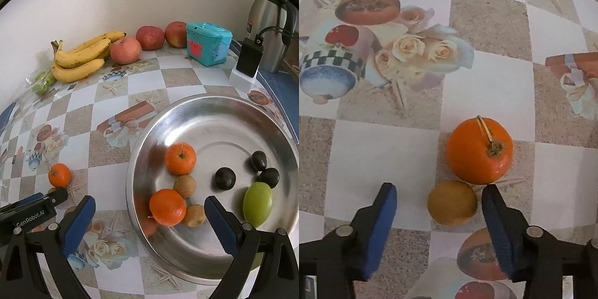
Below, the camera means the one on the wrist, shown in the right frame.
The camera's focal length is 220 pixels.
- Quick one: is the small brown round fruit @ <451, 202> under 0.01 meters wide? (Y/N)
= N.
